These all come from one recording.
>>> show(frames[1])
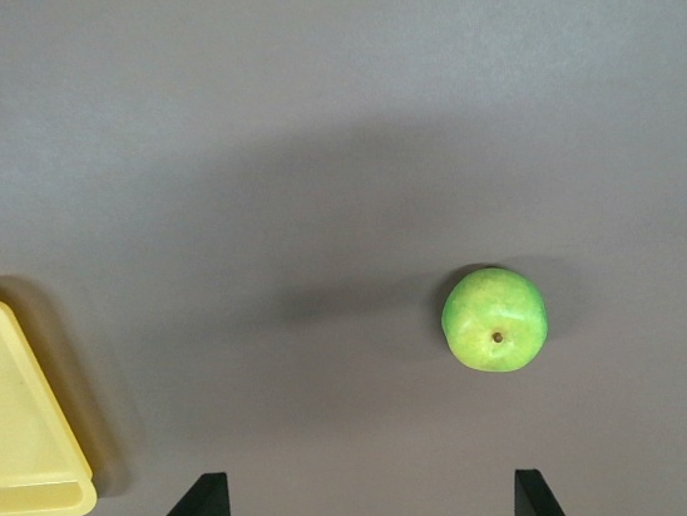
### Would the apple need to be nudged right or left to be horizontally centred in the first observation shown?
left

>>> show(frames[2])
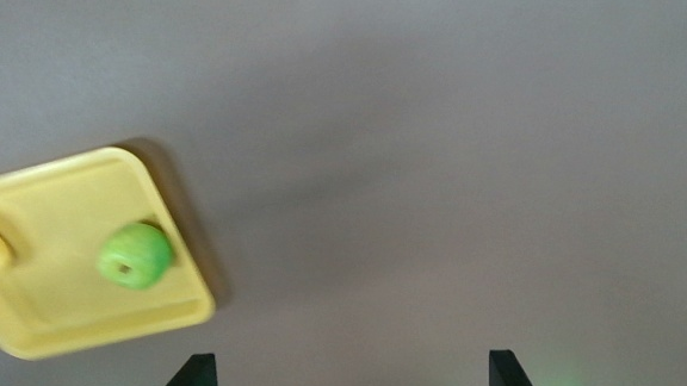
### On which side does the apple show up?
left

